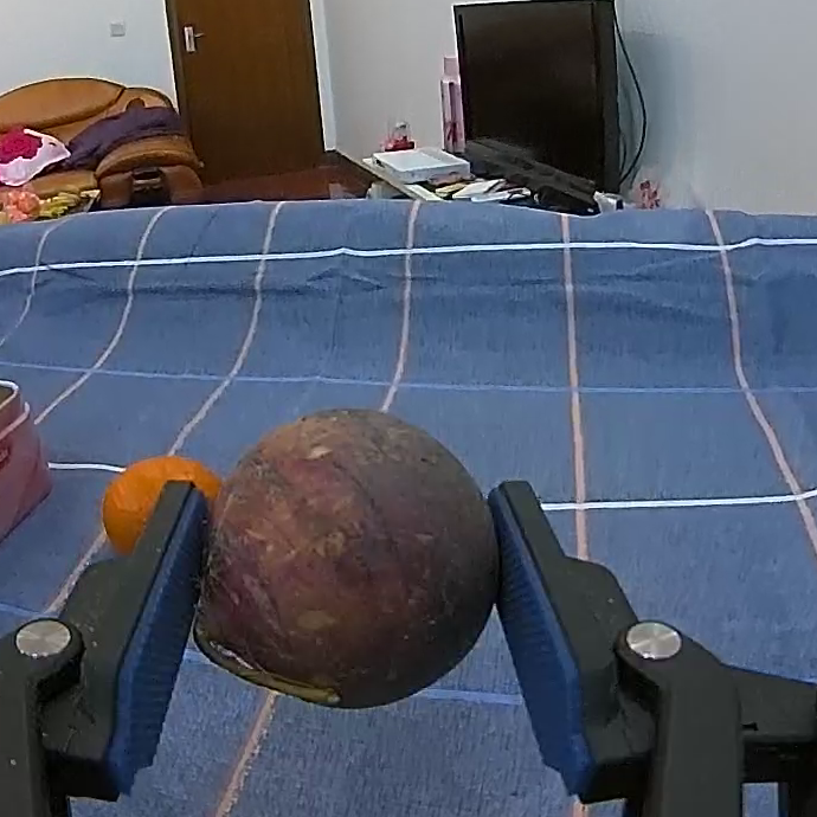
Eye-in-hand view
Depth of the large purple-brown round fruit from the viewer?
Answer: roughly 9 cm
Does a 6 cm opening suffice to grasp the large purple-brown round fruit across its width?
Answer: yes
